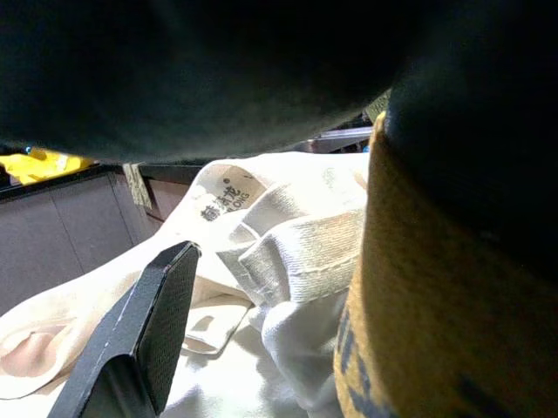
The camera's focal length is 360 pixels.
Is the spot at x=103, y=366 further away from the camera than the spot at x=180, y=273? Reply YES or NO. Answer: NO
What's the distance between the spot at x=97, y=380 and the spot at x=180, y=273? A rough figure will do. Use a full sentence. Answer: The direct distance between the spot at x=97, y=380 and the spot at x=180, y=273 works out to 3 cm.
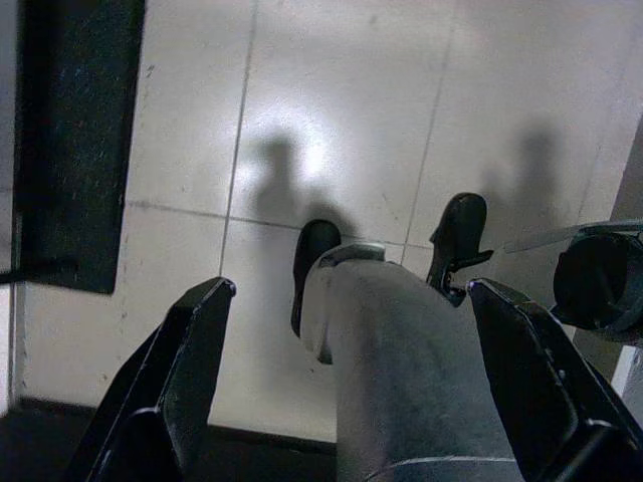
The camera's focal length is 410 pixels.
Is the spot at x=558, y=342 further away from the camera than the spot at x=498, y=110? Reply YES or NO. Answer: NO
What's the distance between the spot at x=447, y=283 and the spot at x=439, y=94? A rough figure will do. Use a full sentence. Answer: The direct distance between the spot at x=447, y=283 and the spot at x=439, y=94 works out to 29 cm.
